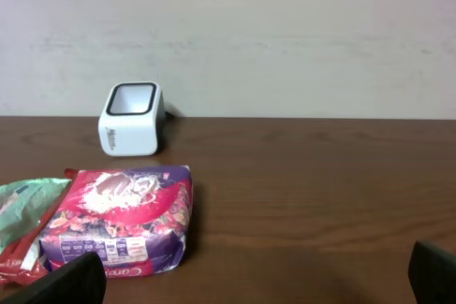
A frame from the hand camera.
How far past the fingertips, in the pointing direction, is the white barcode scanner at pixel column 133, row 115? [centimetres]
around 38.0 cm

Which side of the fingers is the green packet at pixel column 24, row 198 on, and how far over? [centimetres]
left by 24.7 cm

Where's the white barcode scanner at pixel column 133, row 115 relative to the claw, left or right?
left

Is the green packet at pixel column 24, row 198 still farther away than 15 cm along the line the tool tip is pointing?
yes

